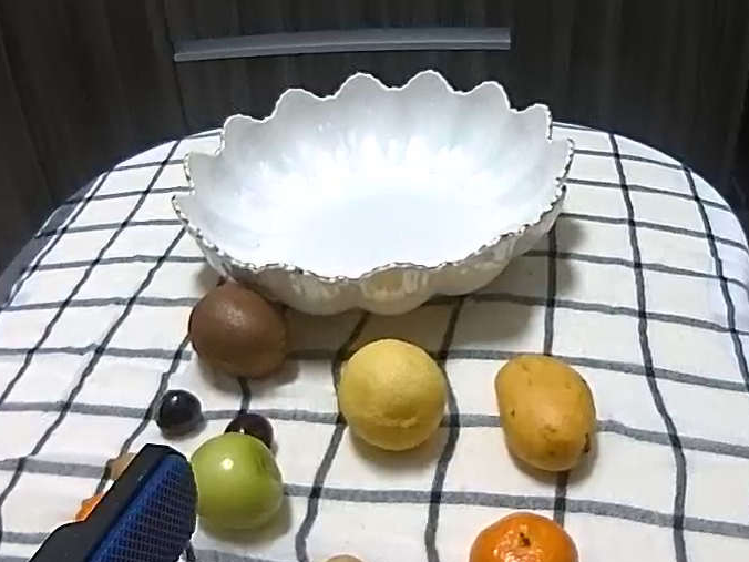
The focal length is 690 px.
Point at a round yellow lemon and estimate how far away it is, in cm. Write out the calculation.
Position in the image: (393, 392)
Edge pixels: (392, 338), (392, 455)
Apparent size = 455 - 338 = 117 px
Actual size ≈ 5.9 cm
Depth = focal length * actual size / apparent size = 690 * 5.9 / 117 = 34.8 cm
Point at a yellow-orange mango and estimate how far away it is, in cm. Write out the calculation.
Position in the image: (545, 412)
Edge pixels: (501, 423), (593, 404)
Apparent size = sqrt((593 - 501)^2 + (423 - 404)^2) = 94 px
Actual size ≈ 4.7 cm
Depth = focal length * actual size / apparent size = 690 * 4.7 / 94 = 34.5 cm
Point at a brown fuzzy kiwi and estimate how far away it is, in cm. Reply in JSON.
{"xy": [238, 331], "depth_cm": 37.1}
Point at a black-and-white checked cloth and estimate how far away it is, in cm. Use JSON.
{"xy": [643, 329], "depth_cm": 42.5}
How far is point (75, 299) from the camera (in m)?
0.45
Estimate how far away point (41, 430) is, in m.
0.35
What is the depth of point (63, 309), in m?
0.44
